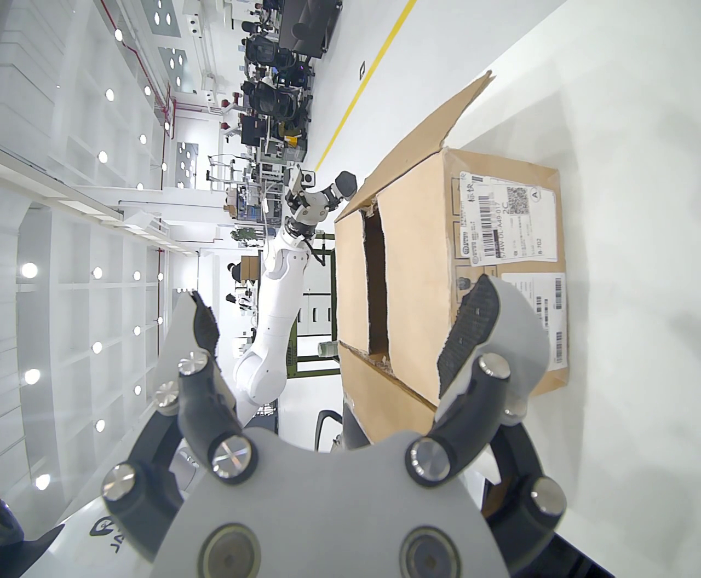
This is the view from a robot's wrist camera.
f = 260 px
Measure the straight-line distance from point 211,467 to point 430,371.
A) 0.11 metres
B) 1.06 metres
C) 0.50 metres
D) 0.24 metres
D) 0.24 metres
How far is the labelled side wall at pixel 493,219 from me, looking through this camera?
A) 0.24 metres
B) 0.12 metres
A) 0.24 metres
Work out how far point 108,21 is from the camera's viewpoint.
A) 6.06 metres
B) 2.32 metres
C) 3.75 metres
C) 3.75 metres
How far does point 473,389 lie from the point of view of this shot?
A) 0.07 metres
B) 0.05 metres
A) 0.07 metres
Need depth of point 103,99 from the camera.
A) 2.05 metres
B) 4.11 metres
B) 4.11 metres
